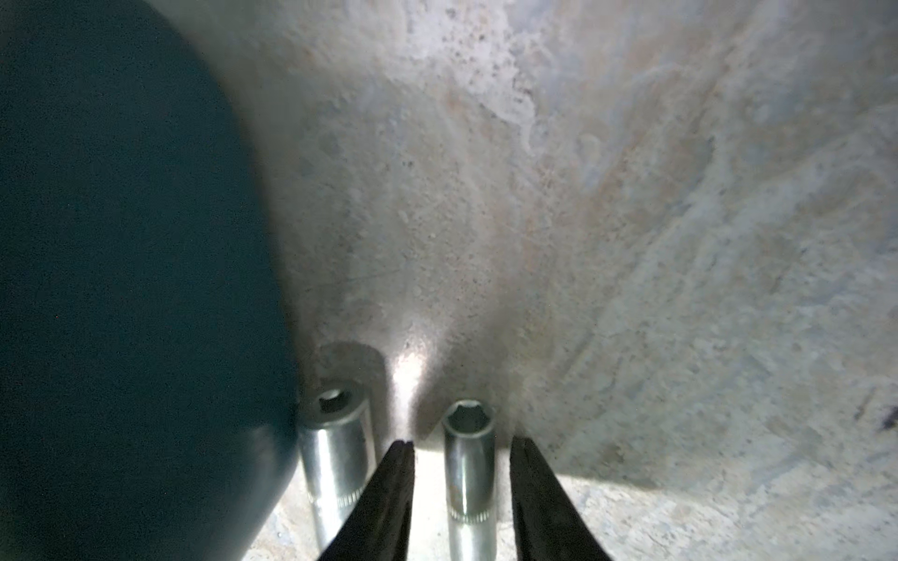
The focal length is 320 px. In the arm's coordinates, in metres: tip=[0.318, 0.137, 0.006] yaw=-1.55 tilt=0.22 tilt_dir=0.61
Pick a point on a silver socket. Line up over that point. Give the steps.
Silver socket: pixel (469, 445)
Where the gripper would land: (458, 456)
Gap right in the image ~ 0.004 m
Gap up in the image ~ 0.014 m
Image right, in the arm's axes = (cos(yaw), sin(yaw)) = (cos(-1.55), sin(-1.55)) = (0.021, -1.000)
Image up, in the arm's axes = (-sin(yaw), cos(yaw)) = (1.000, 0.021)
Move = gap right * image right + gap up * image up = 0.004 * (0.021, -1.000) + 0.014 * (1.000, 0.021) = (0.014, -0.004) m
Target = tip + move = (0.318, 0.137) + (0.014, -0.004) = (0.332, 0.133) m
Distance to move = sqrt(0.014**2 + (-0.004)**2) = 0.015 m
Lined up before the move (within 0.02 m)? 0.015 < 0.02, so yes
